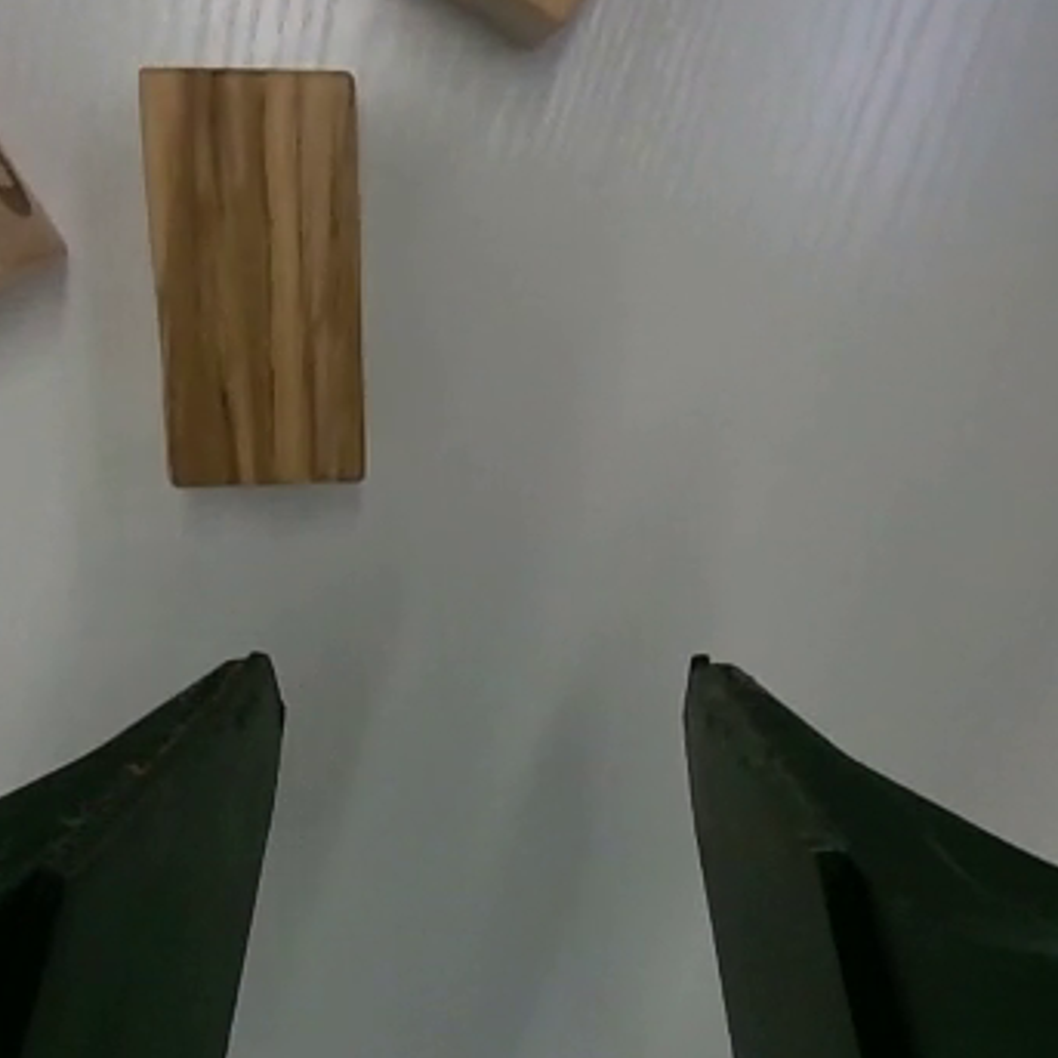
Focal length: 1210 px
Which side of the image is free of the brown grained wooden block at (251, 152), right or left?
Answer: Right.
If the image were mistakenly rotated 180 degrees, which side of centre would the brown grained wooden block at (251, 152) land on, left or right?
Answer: Right.
